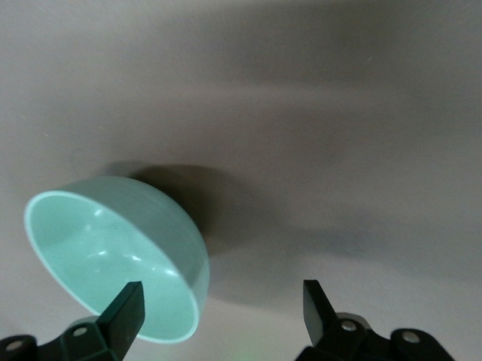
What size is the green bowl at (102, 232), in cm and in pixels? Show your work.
True size ~ 12.2 cm
Edges: (30, 201), (206, 293)
Size in the image = sqrt((206 - 30)**2 + (293 - 201)**2) = 199 px
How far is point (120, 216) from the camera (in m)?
0.154
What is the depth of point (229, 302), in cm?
25.5
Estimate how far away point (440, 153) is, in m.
0.131
